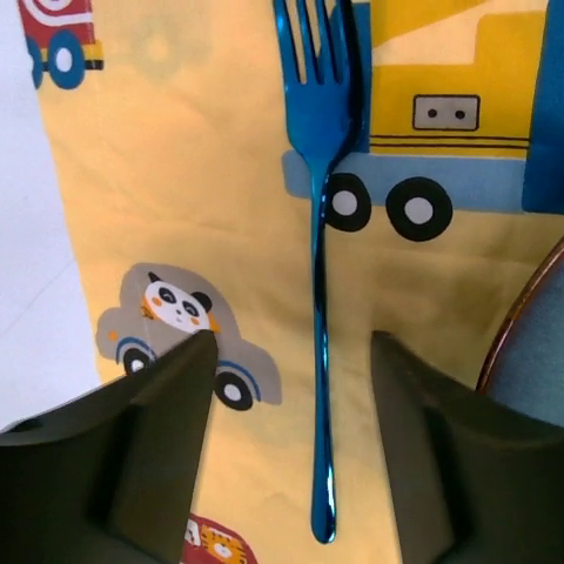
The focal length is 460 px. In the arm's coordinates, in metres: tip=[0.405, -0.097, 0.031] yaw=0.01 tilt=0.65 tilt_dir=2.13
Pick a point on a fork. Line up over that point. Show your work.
Fork: at (321, 353)
Spot straight below the gripper: (302, 326)
Error right in the image ≈ 0.008 m
Error up in the image ≈ -0.008 m
Image right, in the arm's axes = (cos(yaw), sin(yaw)) = (cos(0.01), sin(0.01)) = (1.000, 0.010)
Image up, in the arm's axes = (-sin(yaw), cos(yaw)) = (-0.010, 1.000)
Move = error right · image right + error up · image up = 0.008 · (1.000, 0.010) + (-0.008) · (-0.010, 1.000) = (0.008, -0.008) m
Goal = tip + move = (0.405, -0.097) + (0.008, -0.008) = (0.413, -0.105) m
Distance to move = √(0.008² + (-0.008)²) = 0.011 m
Lined up before the move (within 0.02 m)? 0.011 < 0.02, so yes
